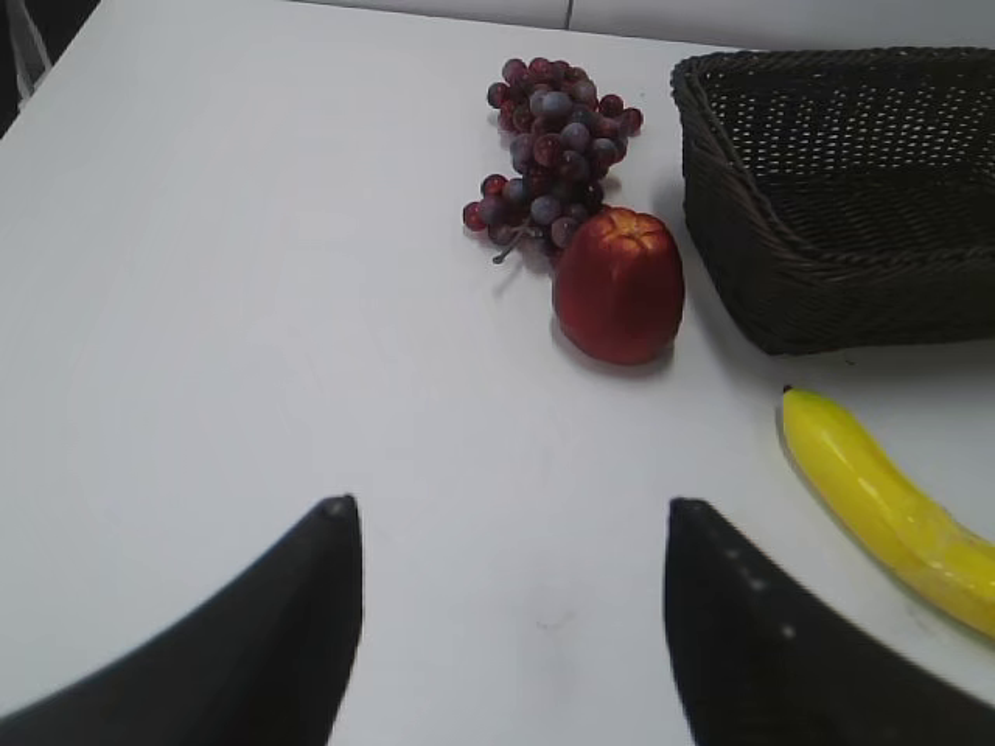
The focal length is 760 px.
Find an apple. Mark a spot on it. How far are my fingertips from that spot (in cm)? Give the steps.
Where the fingertips would meet: pixel (516, 557), depth: about 12.0 cm
Apple: pixel (621, 283), depth: about 40.2 cm
Forward = object depth - fingertip depth = 40.2 - 12.0 = 28.2 cm
Right of the fingertips: about 6.0 cm
Down from the fingertips: about -6.8 cm
Distance = sqrt(forward^2 + right^2 + down^2) = sqrt(28.2^2 + 6.0^2 + (-6.8)^2) = 29.6 cm
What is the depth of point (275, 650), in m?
0.08
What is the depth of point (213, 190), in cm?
49.1
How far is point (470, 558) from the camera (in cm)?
35.8
